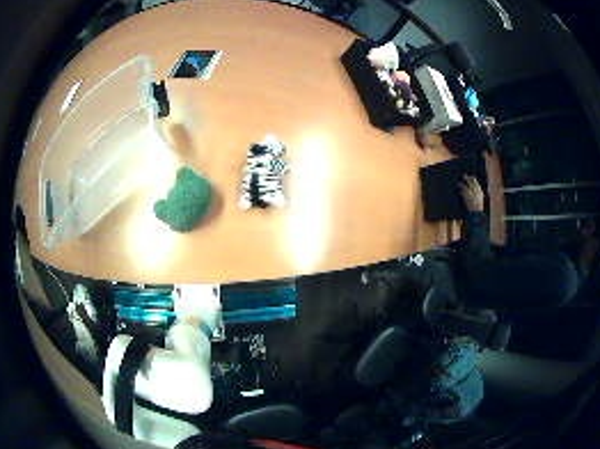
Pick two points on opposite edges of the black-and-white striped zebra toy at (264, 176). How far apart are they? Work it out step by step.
True size ≈ 16.1 cm
Opposite edges: (261, 207), (270, 138)
Size in the image = √((270 - 261)² + (207 - 138)²) = 70 px
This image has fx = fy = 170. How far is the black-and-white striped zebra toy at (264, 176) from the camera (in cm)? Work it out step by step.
Distance = focal length · true size / size in the image = 170 · 16.1 / 70 = 39.1 cm
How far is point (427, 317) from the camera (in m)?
1.25
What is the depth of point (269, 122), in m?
0.44
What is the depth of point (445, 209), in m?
0.67
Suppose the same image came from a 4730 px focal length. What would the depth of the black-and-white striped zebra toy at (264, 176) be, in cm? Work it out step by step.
Distance = focal length · true size / size in the image = 4730 · 16.1 / 70 = 1087.9 cm
